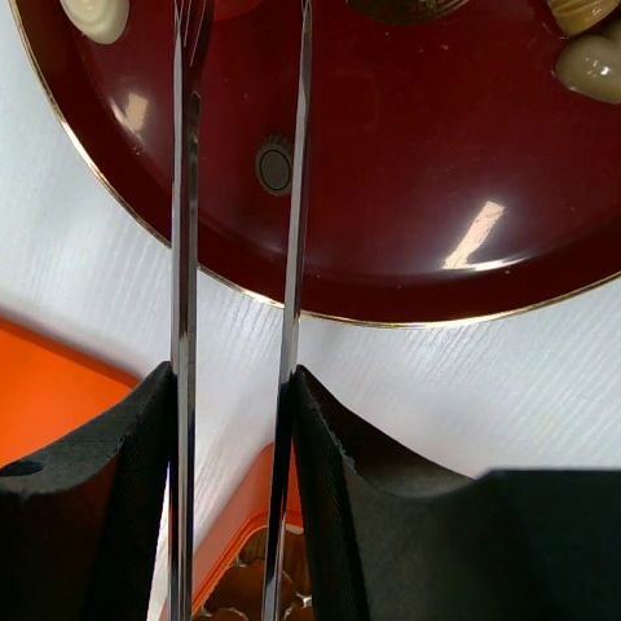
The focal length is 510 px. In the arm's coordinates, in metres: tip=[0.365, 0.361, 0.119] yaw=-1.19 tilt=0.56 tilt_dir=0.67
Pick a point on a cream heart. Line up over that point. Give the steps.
Cream heart: pixel (603, 65)
Where the gripper would land: (265, 295)
Offset right in the image ≈ 0.117 m
Offset up in the image ≈ 0.090 m
Image right, in the arm's axes = (cos(yaw), sin(yaw)) = (cos(-1.19), sin(-1.19)) = (0.372, -0.928)
Image up, in the arm's axes = (-sin(yaw), cos(yaw)) = (0.928, 0.372)
Move = offset right · image right + offset up · image up = 0.117 · (0.372, -0.928) + 0.090 · (0.928, 0.372) = (0.127, -0.075) m
Goal = tip + move = (0.365, 0.361) + (0.127, -0.075) = (0.492, 0.286) m
Distance to move = √(0.127² + (-0.075)²) = 0.147 m
Already lined up (within 0.02 m)? 0.147 ≥ 0.02, so no
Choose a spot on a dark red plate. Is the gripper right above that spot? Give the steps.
Dark red plate: pixel (476, 190)
Where the gripper would land: (265, 295)
Offset right in the image ≈ 0.085 m
Offset up in the image ≈ 0.045 m
Image right, in the arm's axes = (cos(yaw), sin(yaw)) = (cos(-1.19), sin(-1.19)) = (0.372, -0.928)
Image up, in the arm's axes = (-sin(yaw), cos(yaw)) = (0.928, 0.372)
Move = offset right · image right + offset up · image up = 0.085 · (0.372, -0.928) + 0.045 · (0.928, 0.372) = (0.073, -0.062) m
Goal = tip + move = (0.365, 0.361) + (0.073, -0.062) = (0.438, 0.299) m
Distance to move = √(0.073² + (-0.062)²) = 0.096 m
Lined up (within 0.02 m)? 0.096 ≥ 0.02, so no
